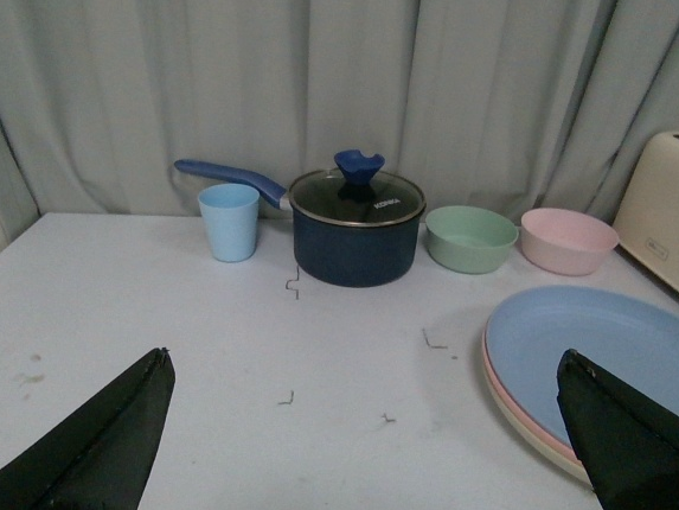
> Is the 8 centimeters finger gap too small to fit the light-blue cup?
A: No B: Yes
A
> Which vertical direction in the frame gets the light-blue cup over to the blue plate seen at <640, 342>?
A: up B: down
B
> From the camera's view, compared with the light-blue cup, is the blue plate seen at <640, 342> right or left?
A: left B: right
B
> camera frame: the location of the green bowl seen at <469, 253> relative to the dark blue saucepan seen at <382, 205>, as left/right, up/down, forward/back distances?
A: 11 centimeters right, 6 centimeters up and 3 centimeters forward B: 11 centimeters right, 6 centimeters down and 3 centimeters forward C: 11 centimeters left, 6 centimeters up and 3 centimeters forward D: 11 centimeters left, 6 centimeters down and 3 centimeters forward
B
> For grasp planning: is the width of the green bowl seen at <469, 253> more than 20 centimeters?
A: Yes B: No
B
